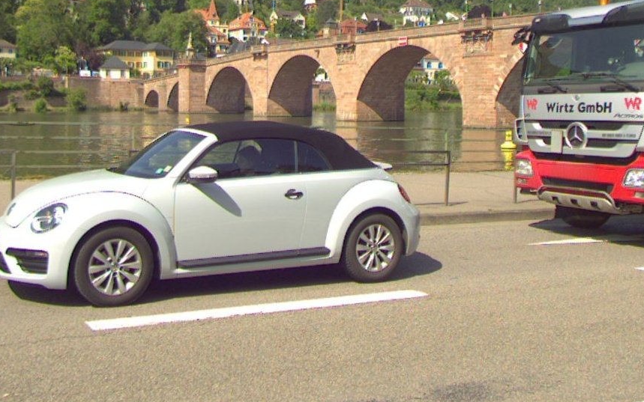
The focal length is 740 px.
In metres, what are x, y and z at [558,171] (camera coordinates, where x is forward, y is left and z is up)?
(10.31, -3.17, 0.40)

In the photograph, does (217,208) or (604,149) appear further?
(604,149)

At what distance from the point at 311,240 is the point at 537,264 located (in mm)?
2600

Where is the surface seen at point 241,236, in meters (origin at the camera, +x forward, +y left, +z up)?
(6.52, 0.72, -0.30)

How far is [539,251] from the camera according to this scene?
8.97 metres

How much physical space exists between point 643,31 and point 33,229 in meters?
9.26

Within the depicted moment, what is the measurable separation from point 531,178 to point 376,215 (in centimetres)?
431

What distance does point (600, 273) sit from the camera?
25.4 feet

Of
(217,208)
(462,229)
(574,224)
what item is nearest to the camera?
(217,208)

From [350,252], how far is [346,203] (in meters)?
0.46

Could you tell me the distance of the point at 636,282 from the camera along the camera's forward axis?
24.3 feet

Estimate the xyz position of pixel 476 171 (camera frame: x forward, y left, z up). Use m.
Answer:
(17.87, -3.60, 0.69)

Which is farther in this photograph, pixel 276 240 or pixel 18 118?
pixel 18 118

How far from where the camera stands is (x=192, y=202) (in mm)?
6292

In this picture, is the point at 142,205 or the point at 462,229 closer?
the point at 142,205

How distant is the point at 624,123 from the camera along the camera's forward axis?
939 centimetres

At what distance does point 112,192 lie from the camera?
5931mm

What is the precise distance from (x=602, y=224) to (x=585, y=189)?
171 centimetres

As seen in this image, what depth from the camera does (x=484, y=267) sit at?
7.99 m

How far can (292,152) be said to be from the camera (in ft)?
27.1

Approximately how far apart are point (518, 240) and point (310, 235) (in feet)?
12.4

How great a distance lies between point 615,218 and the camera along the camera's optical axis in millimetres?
12232

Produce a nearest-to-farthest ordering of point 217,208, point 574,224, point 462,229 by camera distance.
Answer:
point 217,208
point 462,229
point 574,224
